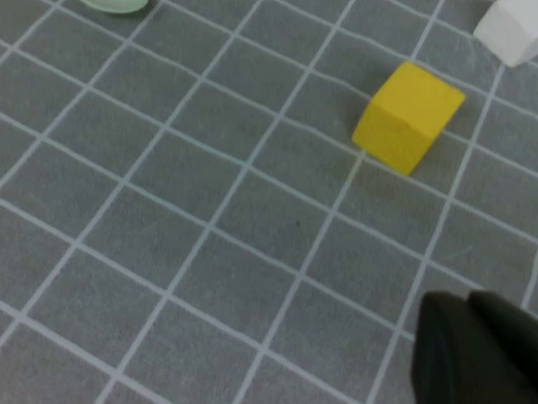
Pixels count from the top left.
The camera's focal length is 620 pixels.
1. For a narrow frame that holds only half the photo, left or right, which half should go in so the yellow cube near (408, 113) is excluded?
left
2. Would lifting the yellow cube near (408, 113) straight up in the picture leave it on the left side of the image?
no
